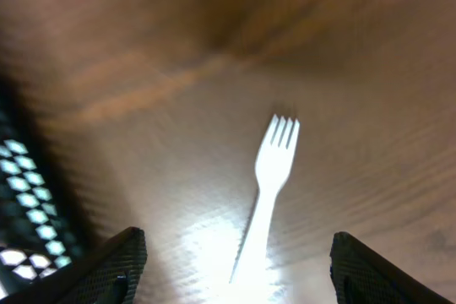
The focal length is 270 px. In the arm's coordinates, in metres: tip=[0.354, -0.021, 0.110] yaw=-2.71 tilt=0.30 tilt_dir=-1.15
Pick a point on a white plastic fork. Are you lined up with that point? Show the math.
White plastic fork: pixel (279, 143)
Going straight down, the gripper lands at: (236, 174)
Gap right in the picture ≈ 0.033 m
Gap up in the picture ≈ 0.026 m
Picture right, in the arm's axes = (cos(yaw), sin(yaw)) = (cos(-2.71), sin(-2.71)) = (-0.908, -0.418)
Picture up, in the arm's axes = (-sin(yaw), cos(yaw)) = (0.418, -0.908)
Move = gap right × picture right + gap up × picture up = 0.033 × (-0.908, -0.418) + 0.026 × (0.418, -0.908) = (-0.019, -0.037) m
Target = tip + move = (0.354, -0.021) + (-0.019, -0.037) = (0.335, -0.058) m
Distance to move = √((-0.019)² + (-0.037)²) = 0.042 m
Lined up (within 0.02 m)? 0.042 ≥ 0.02, so no
